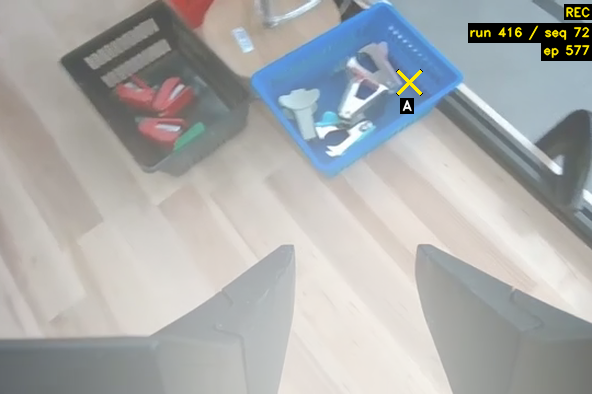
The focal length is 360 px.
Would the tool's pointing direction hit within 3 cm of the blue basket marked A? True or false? False
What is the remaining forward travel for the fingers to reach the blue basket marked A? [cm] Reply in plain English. Moving straight along its axis, the tool tip reaches the level of the blue basket marked A after 28.0 cm.
